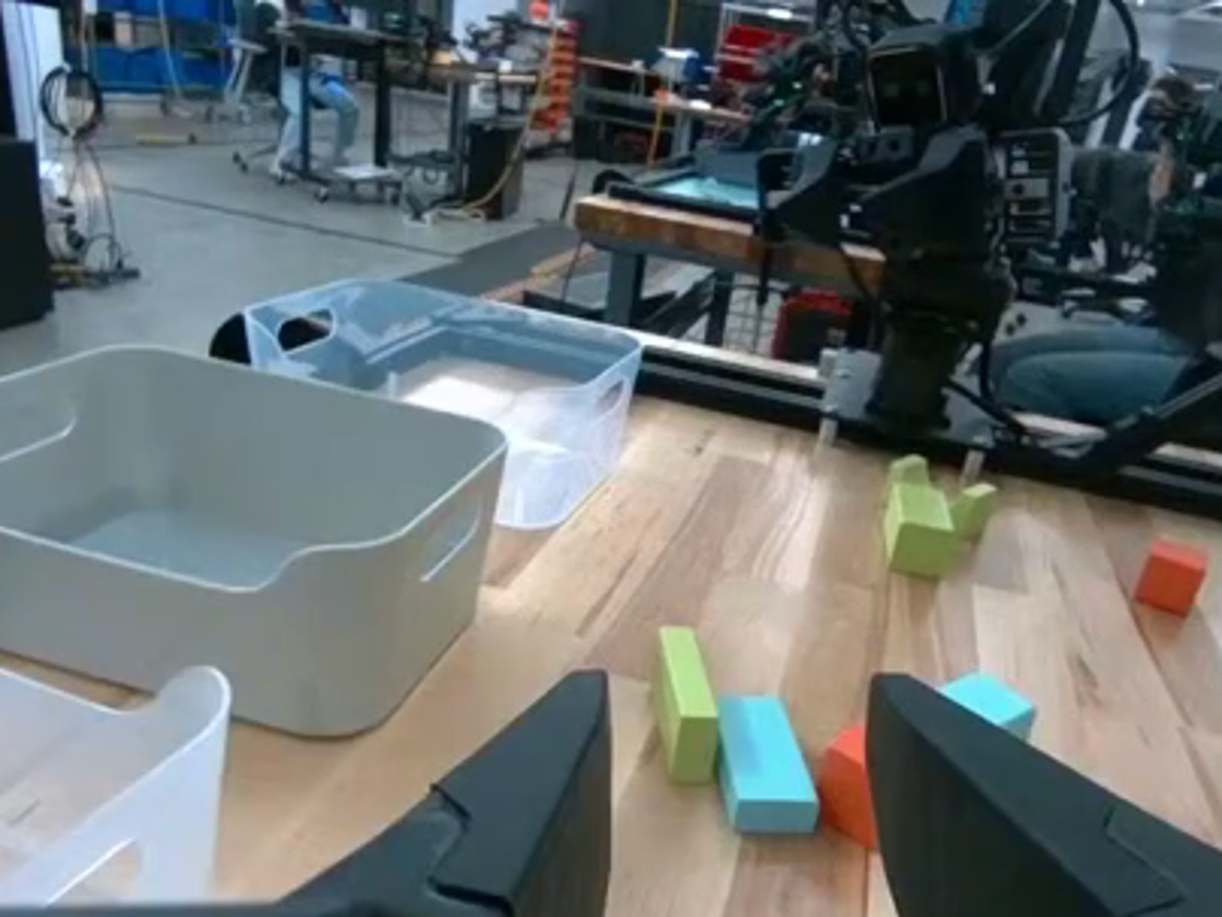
The light blue block at pixel <766, 773> less wide than 7.2 cm? Return a boolean. True
depth from camera for the red-orange block at pixel <833, 788>
Give it in centimetres. Round it. 34
